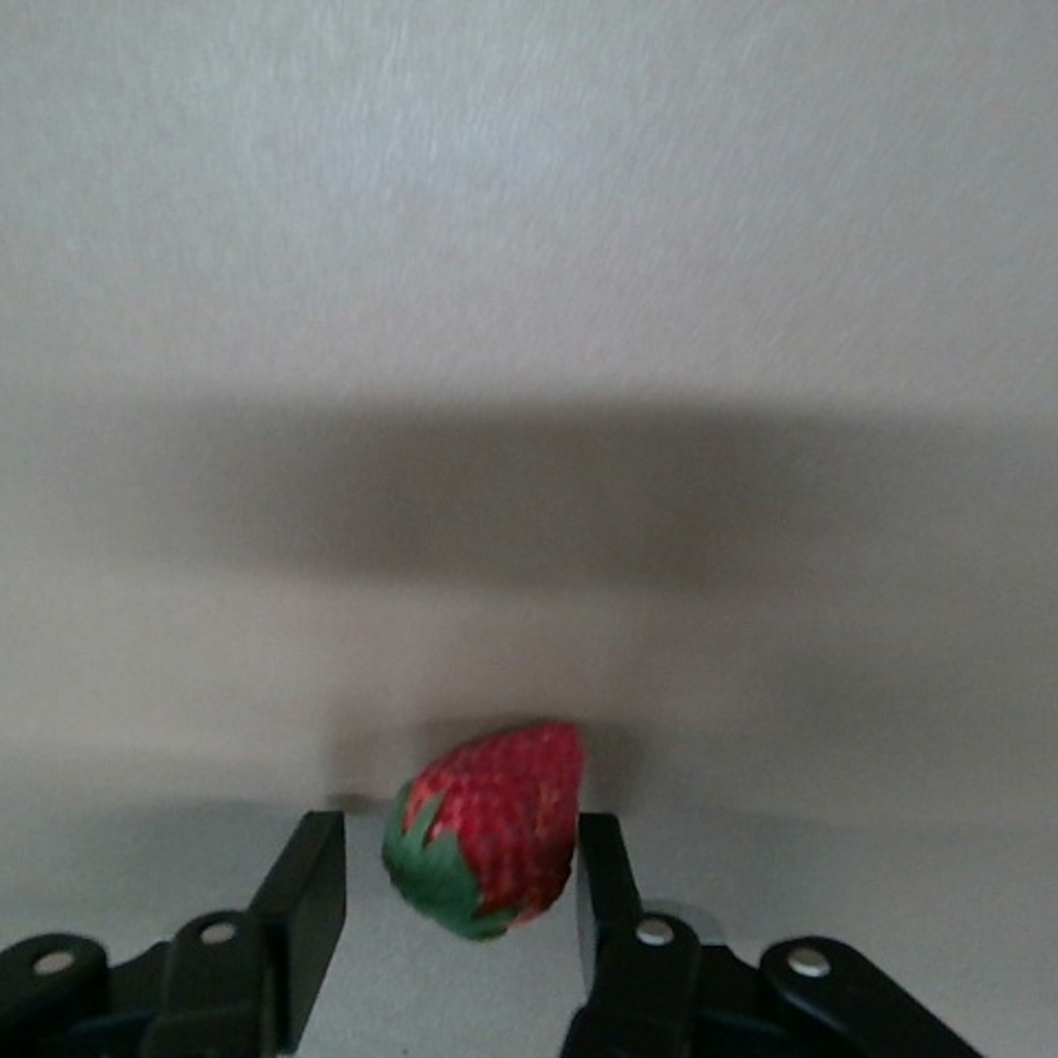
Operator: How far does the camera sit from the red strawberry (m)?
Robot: about 0.128m
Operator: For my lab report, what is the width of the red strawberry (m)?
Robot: about 0.030m
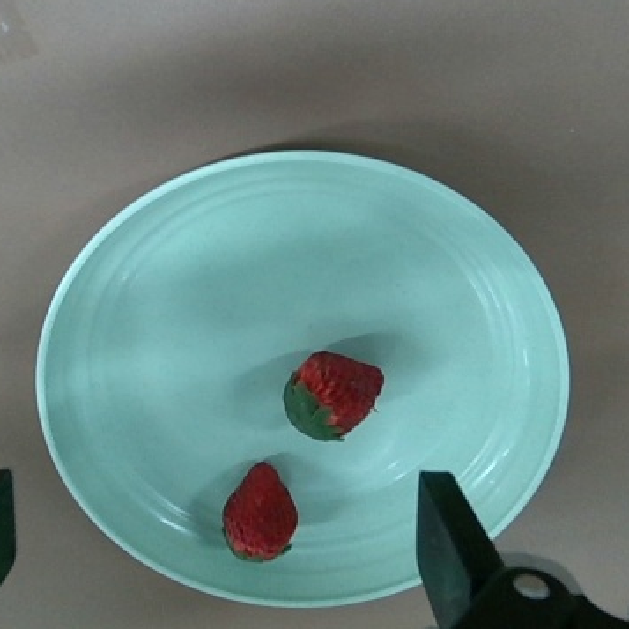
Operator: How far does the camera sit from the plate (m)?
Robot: about 0.273m
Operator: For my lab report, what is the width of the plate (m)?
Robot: about 0.193m
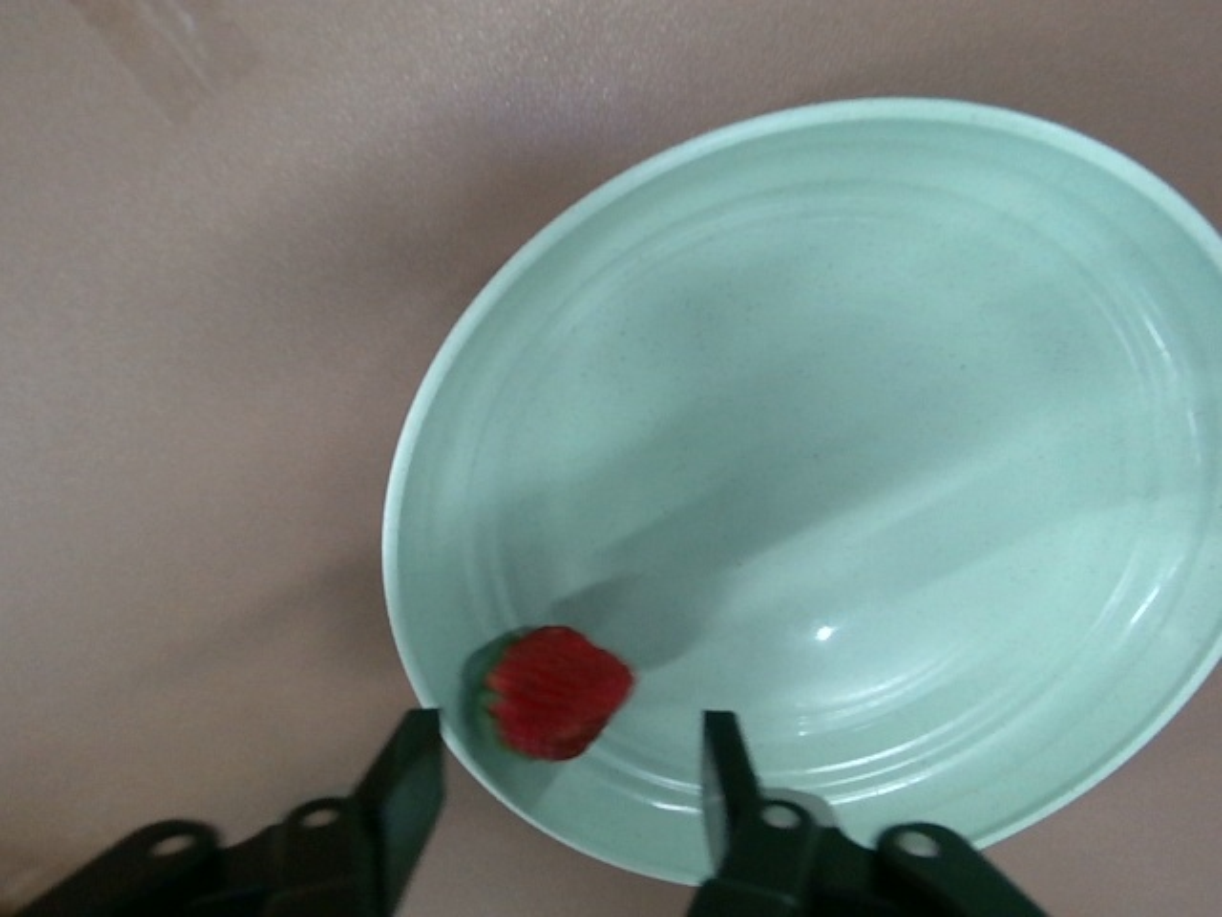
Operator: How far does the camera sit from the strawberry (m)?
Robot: about 0.172m
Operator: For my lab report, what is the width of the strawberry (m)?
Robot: about 0.029m
